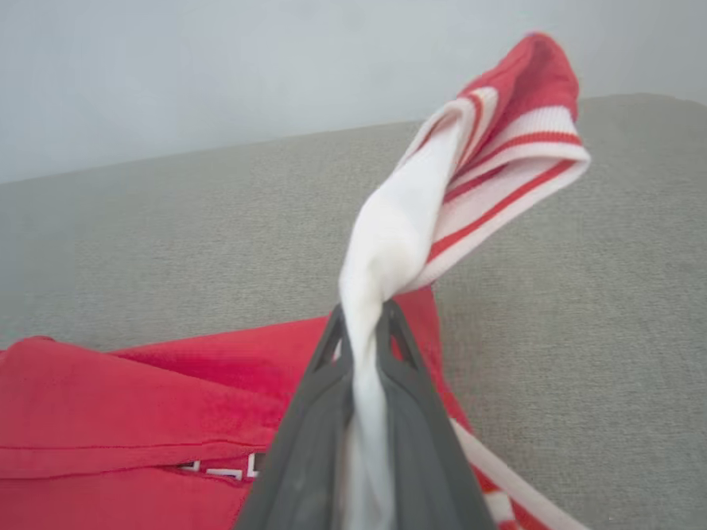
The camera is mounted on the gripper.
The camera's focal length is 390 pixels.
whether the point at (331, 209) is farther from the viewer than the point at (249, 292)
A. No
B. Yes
B.
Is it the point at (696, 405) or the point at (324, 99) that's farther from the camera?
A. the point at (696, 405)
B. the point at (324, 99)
B.
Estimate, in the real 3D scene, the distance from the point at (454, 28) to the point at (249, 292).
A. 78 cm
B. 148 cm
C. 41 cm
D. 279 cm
C.
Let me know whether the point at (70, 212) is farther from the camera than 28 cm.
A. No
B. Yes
B.
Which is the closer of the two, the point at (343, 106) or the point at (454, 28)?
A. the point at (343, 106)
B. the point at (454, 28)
B.
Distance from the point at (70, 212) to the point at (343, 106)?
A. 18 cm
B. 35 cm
B.
